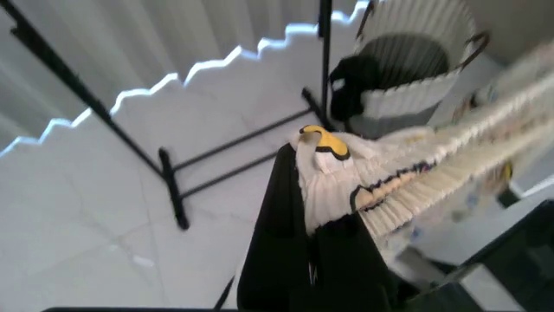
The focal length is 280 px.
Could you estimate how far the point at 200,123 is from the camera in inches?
52.91

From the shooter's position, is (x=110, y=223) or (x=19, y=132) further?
(x=19, y=132)

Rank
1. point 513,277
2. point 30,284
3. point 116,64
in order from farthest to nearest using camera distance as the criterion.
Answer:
point 116,64 > point 30,284 > point 513,277

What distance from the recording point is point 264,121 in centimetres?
131.2

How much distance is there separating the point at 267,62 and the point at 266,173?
67.5 cm

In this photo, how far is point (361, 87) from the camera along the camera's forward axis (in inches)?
29.89

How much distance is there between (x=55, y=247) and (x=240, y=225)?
0.732 meters

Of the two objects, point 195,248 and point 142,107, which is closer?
point 195,248

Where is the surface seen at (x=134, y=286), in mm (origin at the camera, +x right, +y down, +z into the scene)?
(-495, 452, 977)

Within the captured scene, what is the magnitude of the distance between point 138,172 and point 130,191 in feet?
0.301

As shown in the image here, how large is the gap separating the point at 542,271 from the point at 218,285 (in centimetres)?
84.2

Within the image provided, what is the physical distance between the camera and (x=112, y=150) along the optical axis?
1.300 metres

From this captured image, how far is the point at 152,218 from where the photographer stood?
1110 millimetres

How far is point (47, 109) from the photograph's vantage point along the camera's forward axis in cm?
131.7

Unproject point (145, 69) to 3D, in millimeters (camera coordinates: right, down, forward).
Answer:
(-645, -439, 1387)

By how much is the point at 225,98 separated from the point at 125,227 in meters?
0.735

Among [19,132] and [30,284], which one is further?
[19,132]

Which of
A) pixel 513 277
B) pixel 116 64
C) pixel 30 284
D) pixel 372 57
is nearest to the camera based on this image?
pixel 513 277

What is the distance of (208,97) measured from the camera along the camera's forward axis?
1.424 meters

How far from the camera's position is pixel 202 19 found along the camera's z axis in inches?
51.73

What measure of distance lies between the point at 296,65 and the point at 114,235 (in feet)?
3.781

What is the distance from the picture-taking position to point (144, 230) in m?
1.089

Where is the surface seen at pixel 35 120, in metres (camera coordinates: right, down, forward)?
(-1.147, -0.177, 1.319)
